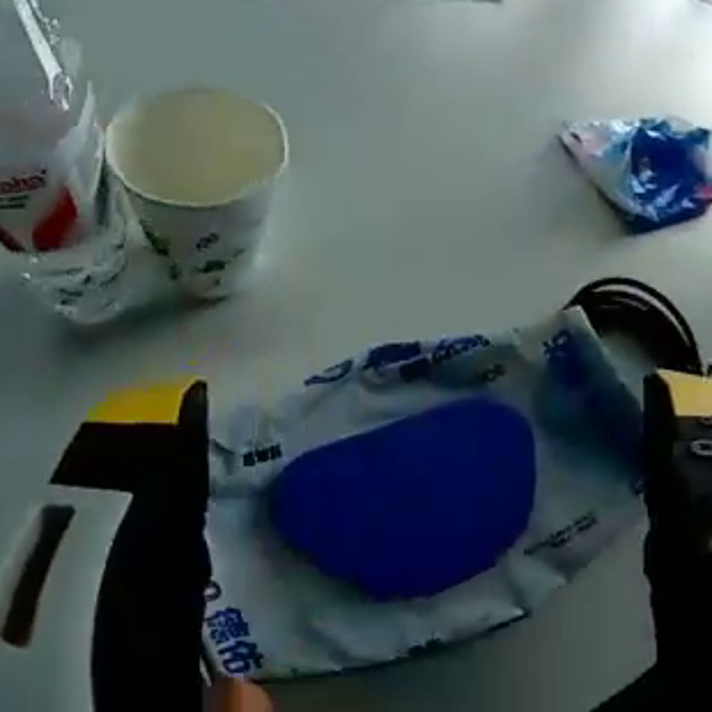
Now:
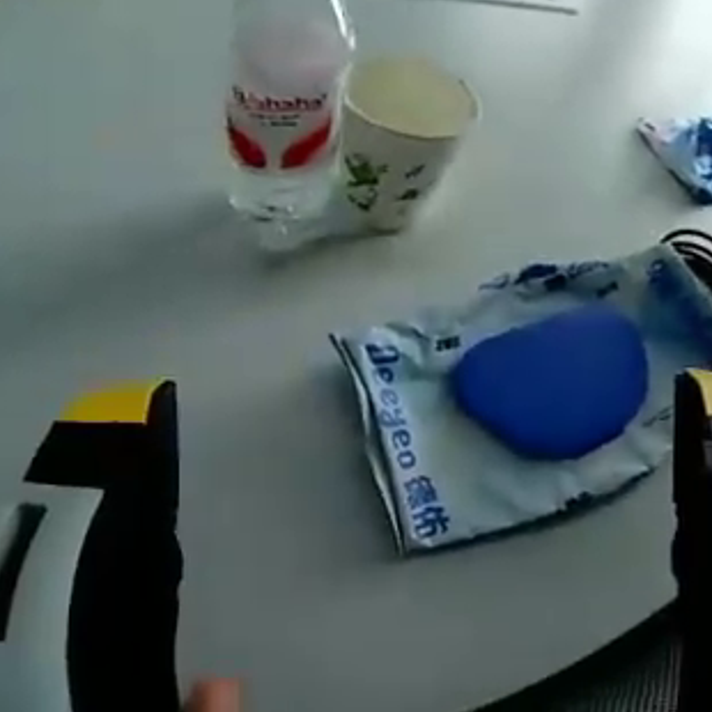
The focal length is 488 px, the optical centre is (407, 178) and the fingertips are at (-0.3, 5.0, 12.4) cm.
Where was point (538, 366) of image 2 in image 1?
[387, 481]
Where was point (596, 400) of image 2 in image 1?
[463, 522]
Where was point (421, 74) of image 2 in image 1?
[217, 116]
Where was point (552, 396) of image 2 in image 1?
[397, 523]
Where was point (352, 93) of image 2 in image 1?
[118, 151]
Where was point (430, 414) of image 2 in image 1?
[238, 539]
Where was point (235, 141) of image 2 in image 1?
out of view
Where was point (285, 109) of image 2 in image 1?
[8, 190]
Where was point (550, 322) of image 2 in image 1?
[406, 422]
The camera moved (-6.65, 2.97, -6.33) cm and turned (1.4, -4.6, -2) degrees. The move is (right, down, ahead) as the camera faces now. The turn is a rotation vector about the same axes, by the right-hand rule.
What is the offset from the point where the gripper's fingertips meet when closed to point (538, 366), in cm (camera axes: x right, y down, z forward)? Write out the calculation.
Match in image 1: (387, 481)
Lens distortion: too large to triangulate
Estimated depth ~ 22.1 cm
Right of the camera ~ 6.4 cm
Down from the camera ~ 9.2 cm
Offset = (right, down, depth) - fingertips = (6.4, 9.2, 22.1) - (-0.3, 5.0, 12.4) = (6.7, 4.2, 9.7) cm
Would the fingertips close on that exact spot? no
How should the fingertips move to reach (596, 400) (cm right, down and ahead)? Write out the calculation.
Match in image 1: (463, 522)
Lens distortion: too large to triangulate
Estimated depth ~ 20.9 cm
Right of the camera ~ 9.2 cm
Down from the camera ~ 10.9 cm
Offset = (right, down, depth) - fingertips = (9.2, 10.9, 20.9) - (-0.3, 5.0, 12.4) = (9.5, 5.9, 8.5) cm
Would the fingertips close on that exact spot? no
